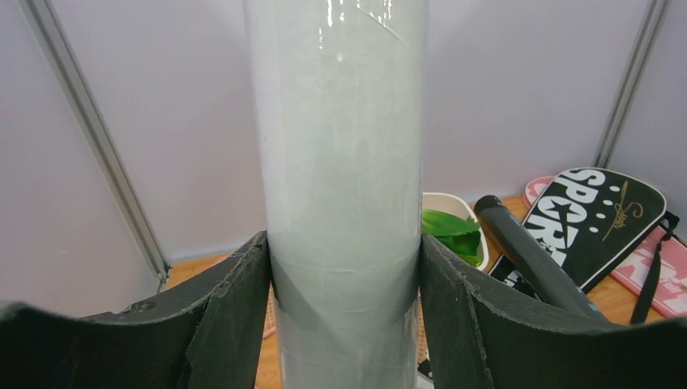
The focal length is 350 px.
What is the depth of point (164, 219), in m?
0.777
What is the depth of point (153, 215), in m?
0.766
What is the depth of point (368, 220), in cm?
10.9
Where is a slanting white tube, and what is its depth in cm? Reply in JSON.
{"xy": [337, 49], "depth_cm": 9.3}
